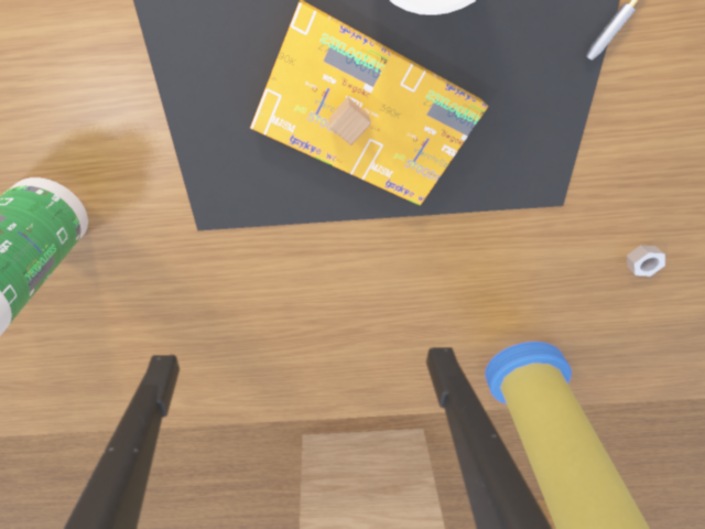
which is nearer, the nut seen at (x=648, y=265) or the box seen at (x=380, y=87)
I'd say the box.
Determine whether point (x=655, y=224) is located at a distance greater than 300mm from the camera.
Yes.
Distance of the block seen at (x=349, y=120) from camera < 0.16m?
No.
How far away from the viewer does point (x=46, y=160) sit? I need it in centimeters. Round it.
The camera is 35cm from point (x=46, y=160).
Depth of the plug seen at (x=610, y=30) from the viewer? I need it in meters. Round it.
Roughly 0.32m.
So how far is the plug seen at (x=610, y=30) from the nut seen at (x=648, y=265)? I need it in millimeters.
I get 233mm.
